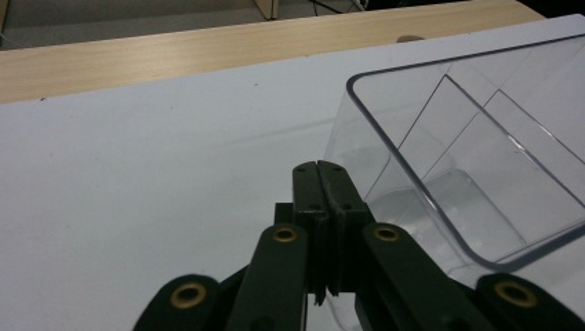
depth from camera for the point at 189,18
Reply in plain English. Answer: The z-distance from the camera to the point at 189,18 is 153.1 centimeters.
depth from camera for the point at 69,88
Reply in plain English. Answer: The z-distance from the camera to the point at 69,88 is 24.1 centimeters.
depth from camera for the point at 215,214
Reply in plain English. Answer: The z-distance from the camera to the point at 215,214 is 16.9 centimeters.
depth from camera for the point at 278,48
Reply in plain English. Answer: The z-distance from the camera to the point at 278,48 is 30.8 centimeters.
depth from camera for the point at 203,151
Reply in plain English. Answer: The z-distance from the camera to the point at 203,151 is 19.4 centimeters.
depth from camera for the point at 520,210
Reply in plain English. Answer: The z-distance from the camera to the point at 520,210 is 19.3 centimeters.
